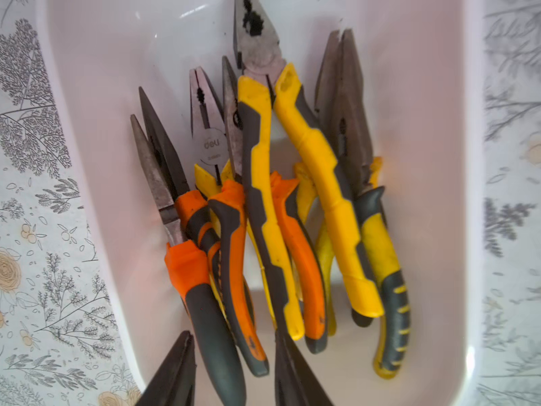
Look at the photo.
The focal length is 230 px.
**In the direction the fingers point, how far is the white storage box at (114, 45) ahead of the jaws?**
8.7 centimeters

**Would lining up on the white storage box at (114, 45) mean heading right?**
no

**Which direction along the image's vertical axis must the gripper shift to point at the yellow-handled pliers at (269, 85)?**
up

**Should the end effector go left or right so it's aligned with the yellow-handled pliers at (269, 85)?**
right

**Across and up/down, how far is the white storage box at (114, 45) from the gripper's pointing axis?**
left by 6.9 centimeters / up by 10.7 centimeters

